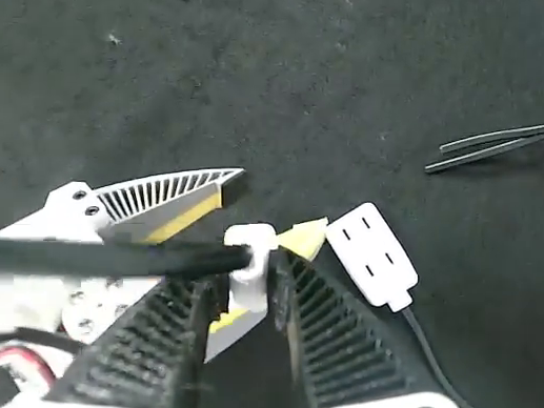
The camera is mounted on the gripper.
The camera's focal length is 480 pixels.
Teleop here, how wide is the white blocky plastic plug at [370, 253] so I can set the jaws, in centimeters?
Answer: about 2.9 cm
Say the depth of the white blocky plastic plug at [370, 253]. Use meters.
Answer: about 0.243 m
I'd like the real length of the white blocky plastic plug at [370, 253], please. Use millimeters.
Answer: about 55 mm
